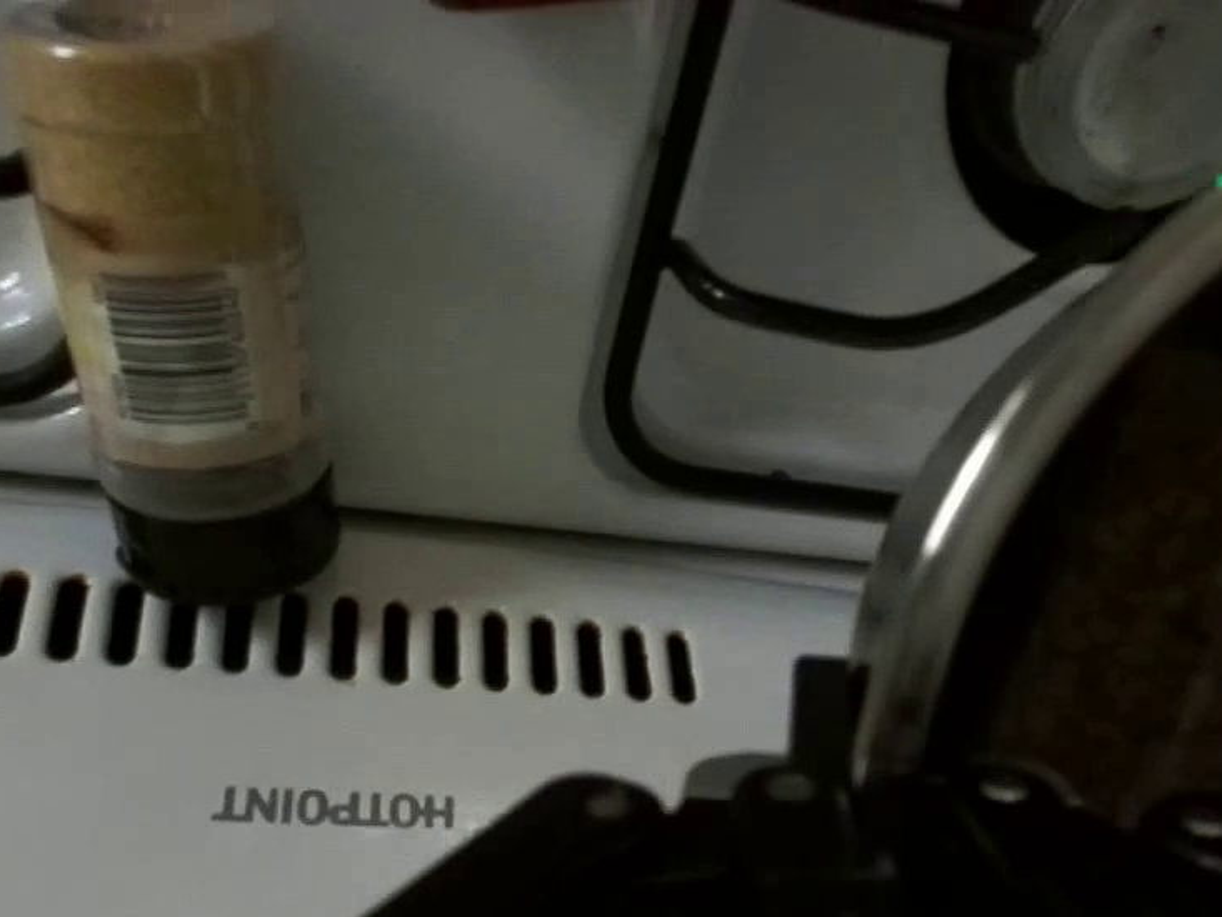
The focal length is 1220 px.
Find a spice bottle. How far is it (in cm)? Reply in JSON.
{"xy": [134, 72], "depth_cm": 18.3}
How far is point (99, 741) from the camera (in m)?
0.23
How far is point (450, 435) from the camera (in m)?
0.28
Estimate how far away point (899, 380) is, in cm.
30.5
